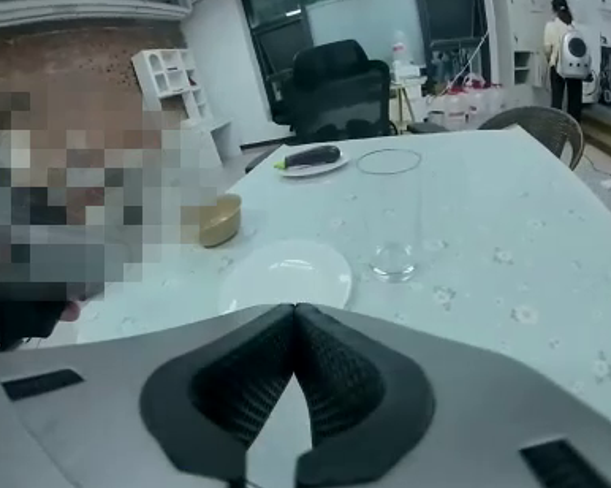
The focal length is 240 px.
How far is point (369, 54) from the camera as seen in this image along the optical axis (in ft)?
8.767

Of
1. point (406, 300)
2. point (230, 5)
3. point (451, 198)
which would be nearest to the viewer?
point (406, 300)

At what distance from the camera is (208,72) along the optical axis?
3.055 metres

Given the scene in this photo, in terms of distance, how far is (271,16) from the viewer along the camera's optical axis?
8.553ft

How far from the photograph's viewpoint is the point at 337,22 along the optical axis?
249.2 cm

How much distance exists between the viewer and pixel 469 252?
0.255 meters

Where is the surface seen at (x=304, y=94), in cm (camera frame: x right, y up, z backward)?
(0.0, 67.0, -94.6)

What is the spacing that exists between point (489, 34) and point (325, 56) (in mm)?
3160

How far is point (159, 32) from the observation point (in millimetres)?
2341

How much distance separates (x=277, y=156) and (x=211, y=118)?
10.552 feet

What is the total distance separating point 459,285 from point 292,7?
13.626 feet

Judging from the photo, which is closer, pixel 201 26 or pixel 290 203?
pixel 290 203

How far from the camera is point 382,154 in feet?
1.721

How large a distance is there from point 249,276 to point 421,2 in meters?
3.946

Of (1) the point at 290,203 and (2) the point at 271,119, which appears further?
(2) the point at 271,119

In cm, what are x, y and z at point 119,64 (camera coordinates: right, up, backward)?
(-241.2, 215.9, -201.1)

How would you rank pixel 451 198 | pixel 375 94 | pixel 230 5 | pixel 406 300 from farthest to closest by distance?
pixel 230 5
pixel 375 94
pixel 451 198
pixel 406 300

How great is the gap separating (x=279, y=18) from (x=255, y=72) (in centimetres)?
94.9

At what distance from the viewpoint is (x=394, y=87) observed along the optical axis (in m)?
1.867

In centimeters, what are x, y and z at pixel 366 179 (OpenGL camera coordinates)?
(12.0, 12.2, -44.7)

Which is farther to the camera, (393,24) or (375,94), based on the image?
(393,24)

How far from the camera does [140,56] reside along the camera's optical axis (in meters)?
2.081

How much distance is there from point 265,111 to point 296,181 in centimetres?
345.2
